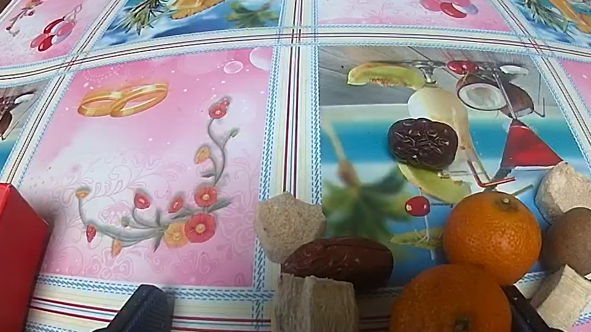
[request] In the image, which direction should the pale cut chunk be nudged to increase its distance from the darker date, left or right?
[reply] left
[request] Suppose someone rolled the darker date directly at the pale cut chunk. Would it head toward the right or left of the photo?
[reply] left
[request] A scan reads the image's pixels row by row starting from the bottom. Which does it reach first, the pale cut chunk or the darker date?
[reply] the pale cut chunk
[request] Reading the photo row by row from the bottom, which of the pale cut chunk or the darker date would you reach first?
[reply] the pale cut chunk
